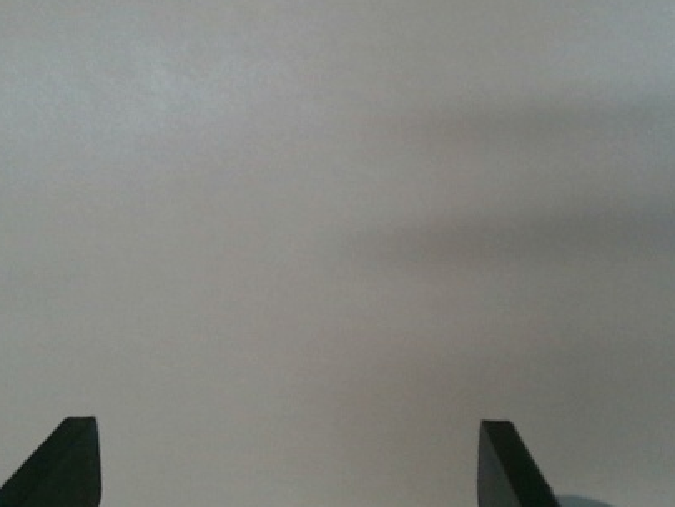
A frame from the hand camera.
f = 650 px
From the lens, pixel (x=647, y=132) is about 50.2 cm away.
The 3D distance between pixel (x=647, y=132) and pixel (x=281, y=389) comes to 36.8 cm.
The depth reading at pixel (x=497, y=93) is 50.0 cm.
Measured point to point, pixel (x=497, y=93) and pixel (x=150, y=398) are 39.3 cm apart.
